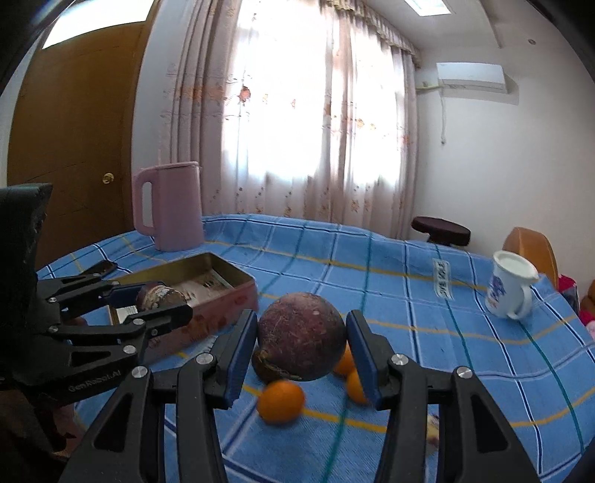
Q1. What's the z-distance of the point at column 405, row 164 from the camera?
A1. Approximately 202.6 centimeters.

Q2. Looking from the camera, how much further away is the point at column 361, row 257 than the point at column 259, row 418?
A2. Approximately 29.5 centimeters.

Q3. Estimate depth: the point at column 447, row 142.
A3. Approximately 186.7 centimeters.

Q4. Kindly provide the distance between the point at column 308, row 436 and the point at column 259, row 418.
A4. Approximately 4.4 centimeters.

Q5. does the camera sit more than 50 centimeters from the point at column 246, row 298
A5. No.

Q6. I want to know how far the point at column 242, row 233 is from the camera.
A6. Approximately 55.3 centimeters.

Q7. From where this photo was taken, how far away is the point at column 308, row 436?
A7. Approximately 14.2 centimeters.

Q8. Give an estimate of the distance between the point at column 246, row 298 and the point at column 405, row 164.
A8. Approximately 230.5 centimeters.

